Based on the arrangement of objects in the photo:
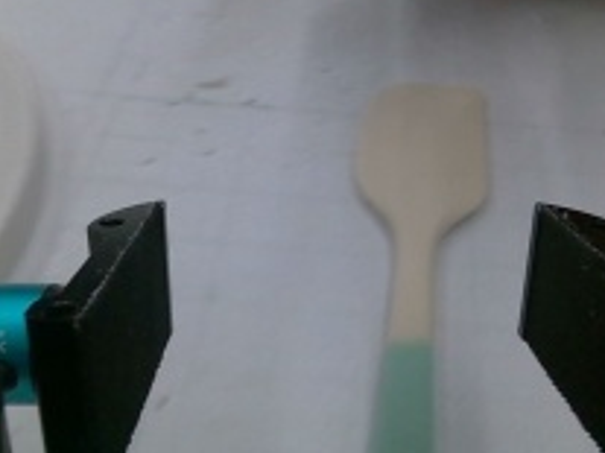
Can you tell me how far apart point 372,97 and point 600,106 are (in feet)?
0.26

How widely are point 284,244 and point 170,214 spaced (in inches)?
1.38

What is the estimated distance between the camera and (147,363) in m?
0.09

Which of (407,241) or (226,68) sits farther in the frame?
(226,68)

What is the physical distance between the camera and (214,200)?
0.19m

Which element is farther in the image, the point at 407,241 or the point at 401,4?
the point at 401,4

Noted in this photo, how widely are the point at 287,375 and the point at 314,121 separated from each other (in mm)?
92

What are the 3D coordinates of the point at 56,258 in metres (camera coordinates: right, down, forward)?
(-0.068, 0.009, 0.173)

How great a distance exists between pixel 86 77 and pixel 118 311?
16.6cm

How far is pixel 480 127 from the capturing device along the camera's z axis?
211 millimetres

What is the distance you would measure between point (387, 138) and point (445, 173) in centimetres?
2.3

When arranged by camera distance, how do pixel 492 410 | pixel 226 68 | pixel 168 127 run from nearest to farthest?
pixel 492 410 → pixel 168 127 → pixel 226 68

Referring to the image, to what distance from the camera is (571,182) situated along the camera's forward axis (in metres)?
0.20

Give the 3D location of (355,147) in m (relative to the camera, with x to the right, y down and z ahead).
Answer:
(0.017, -0.025, 0.204)

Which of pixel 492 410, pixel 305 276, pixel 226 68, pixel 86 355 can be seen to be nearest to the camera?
pixel 86 355

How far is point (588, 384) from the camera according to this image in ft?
0.28

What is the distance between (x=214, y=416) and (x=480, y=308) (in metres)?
0.07

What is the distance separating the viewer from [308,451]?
0.464 ft

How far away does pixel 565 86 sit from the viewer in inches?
8.91

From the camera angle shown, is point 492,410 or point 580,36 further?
point 580,36

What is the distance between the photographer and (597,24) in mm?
252

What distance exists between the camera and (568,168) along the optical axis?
7.91 inches

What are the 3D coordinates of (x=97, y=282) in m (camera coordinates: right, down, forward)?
(-0.025, 0.007, 0.076)
